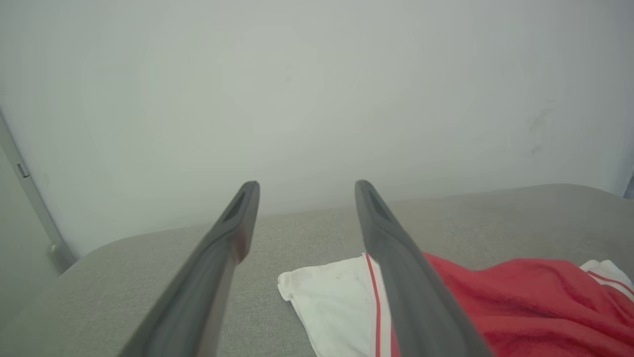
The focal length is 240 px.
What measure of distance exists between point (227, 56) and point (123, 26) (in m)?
0.22

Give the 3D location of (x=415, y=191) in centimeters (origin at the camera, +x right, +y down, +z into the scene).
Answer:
(29.9, 6.0, 71.6)

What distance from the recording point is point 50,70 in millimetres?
492

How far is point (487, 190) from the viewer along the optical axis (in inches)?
29.54

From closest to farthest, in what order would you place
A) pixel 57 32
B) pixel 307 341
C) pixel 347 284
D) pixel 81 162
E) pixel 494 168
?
pixel 307 341 → pixel 347 284 → pixel 57 32 → pixel 81 162 → pixel 494 168

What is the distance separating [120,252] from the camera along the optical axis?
403 millimetres

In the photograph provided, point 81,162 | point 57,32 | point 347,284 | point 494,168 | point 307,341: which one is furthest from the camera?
point 494,168

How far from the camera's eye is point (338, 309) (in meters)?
0.26

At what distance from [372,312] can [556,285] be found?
0.18 m

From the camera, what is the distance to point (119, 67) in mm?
511

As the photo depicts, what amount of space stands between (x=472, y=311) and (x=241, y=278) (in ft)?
0.87

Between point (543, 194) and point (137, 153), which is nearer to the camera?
point (543, 194)

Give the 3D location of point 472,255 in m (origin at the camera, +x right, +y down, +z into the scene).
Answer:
(0.219, 0.118, 0.330)

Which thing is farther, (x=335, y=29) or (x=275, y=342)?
(x=335, y=29)

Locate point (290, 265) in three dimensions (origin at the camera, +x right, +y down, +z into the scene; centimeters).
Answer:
(-3.4, 13.1, 33.4)

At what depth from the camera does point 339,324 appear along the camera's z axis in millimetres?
249

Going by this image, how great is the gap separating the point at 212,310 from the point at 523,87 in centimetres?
88.3

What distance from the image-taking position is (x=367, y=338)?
9.17 inches

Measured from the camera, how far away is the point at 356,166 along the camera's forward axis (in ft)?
2.18

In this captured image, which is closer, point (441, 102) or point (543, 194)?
point (543, 194)

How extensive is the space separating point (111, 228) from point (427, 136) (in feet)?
2.96

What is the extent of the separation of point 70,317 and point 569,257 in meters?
0.66

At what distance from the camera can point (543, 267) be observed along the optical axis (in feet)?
0.80
